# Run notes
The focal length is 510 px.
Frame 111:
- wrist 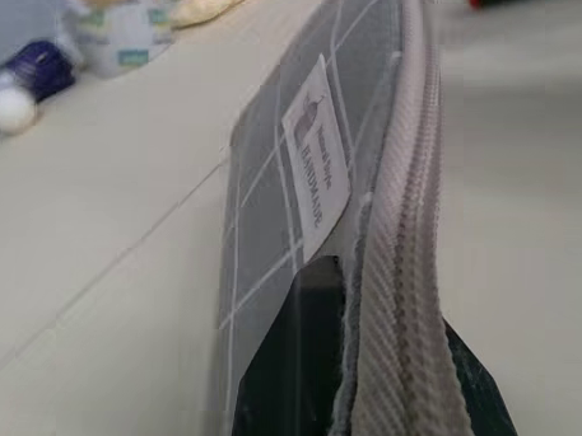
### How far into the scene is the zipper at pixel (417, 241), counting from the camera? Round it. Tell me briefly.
It's roughly 0.07 m from the lens.

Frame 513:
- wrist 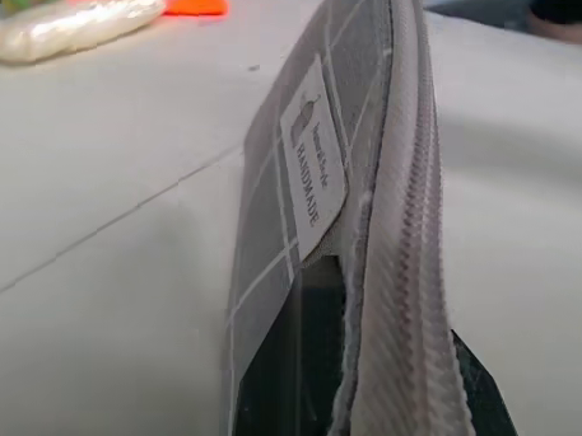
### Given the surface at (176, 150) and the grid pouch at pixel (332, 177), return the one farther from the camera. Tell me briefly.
the surface at (176, 150)

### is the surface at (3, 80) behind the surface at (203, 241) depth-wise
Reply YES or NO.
YES

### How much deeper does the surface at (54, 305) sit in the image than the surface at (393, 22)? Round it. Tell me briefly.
0.09 m more distance.

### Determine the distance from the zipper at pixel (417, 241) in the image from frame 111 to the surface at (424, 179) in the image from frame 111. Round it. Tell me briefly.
Approximately 0.01 m.

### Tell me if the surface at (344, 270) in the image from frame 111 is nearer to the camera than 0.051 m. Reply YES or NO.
NO

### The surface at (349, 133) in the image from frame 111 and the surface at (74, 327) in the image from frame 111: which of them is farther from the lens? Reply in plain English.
Looks like the surface at (74, 327) in the image from frame 111.

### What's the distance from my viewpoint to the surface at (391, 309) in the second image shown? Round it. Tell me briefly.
About 0.06 m.

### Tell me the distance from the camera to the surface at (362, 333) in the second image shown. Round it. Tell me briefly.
The depth is 0.06 m.

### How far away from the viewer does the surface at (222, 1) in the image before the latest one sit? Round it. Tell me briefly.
0.52 m, roughly.

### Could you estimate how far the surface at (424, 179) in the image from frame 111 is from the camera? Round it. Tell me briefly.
0.08 m.

